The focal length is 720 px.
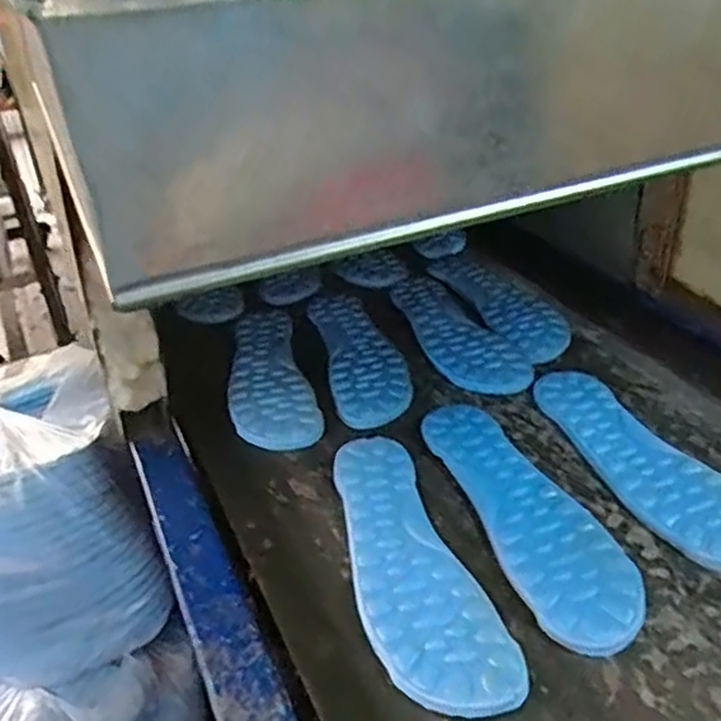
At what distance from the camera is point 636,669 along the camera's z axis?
438 mm

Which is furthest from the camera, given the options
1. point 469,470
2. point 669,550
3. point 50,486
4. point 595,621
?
point 50,486

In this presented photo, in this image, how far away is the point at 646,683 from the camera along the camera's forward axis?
43.0 centimetres

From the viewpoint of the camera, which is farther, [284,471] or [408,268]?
[408,268]

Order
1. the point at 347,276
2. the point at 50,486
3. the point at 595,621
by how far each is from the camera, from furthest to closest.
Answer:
the point at 347,276 → the point at 50,486 → the point at 595,621

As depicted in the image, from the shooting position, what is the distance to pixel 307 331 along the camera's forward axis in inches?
30.67

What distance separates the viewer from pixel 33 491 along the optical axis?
0.730 m

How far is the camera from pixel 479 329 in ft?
2.502

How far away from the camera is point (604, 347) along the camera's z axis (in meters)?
0.722

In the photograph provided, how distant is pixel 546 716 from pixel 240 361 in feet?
1.441

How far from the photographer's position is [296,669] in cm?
44.8

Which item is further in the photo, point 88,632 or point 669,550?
point 88,632

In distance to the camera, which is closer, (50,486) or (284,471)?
(284,471)

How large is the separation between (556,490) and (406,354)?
0.744ft

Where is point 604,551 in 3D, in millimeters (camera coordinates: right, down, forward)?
(169, 132, 500)

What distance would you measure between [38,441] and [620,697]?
613 millimetres

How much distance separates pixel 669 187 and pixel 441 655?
1.837ft

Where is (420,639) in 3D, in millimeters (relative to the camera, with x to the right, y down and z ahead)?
(38, 175, 455)

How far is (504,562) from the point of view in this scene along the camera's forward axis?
1.665 ft

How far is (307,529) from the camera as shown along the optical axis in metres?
0.551

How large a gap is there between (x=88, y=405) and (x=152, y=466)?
8.55 inches

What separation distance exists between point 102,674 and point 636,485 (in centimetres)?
60.0

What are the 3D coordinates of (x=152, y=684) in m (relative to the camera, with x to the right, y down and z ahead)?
(-0.230, 0.359, 0.801)
